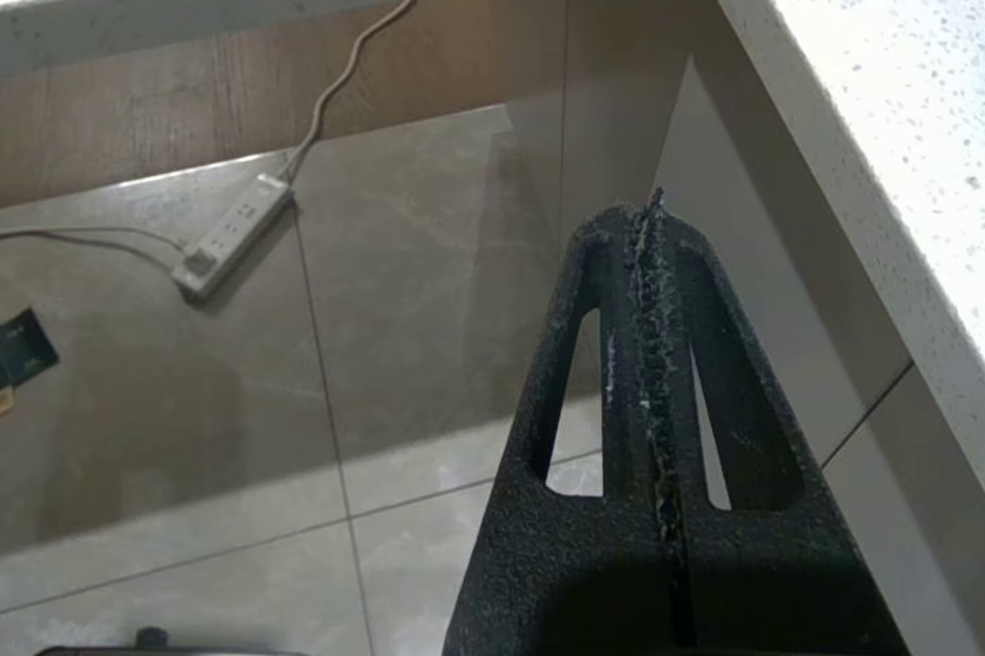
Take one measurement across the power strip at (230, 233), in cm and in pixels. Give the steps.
True size ≈ 21.7 cm
Endpoints: (183, 290), (277, 177)
Apparent size = √((277 − 183)² + (290 − 177)²) = 147 px
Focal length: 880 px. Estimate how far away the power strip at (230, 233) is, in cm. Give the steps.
Distance = focal length × true size / apparent size = 880 × 21.7 / 147 = 129.9 cm
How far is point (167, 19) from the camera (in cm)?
39.1
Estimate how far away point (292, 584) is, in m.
1.050
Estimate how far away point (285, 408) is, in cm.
115.8
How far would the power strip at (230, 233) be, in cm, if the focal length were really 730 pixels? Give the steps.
Distance = focal length × true size / apparent size = 730 × 21.7 / 147 = 107.8 cm
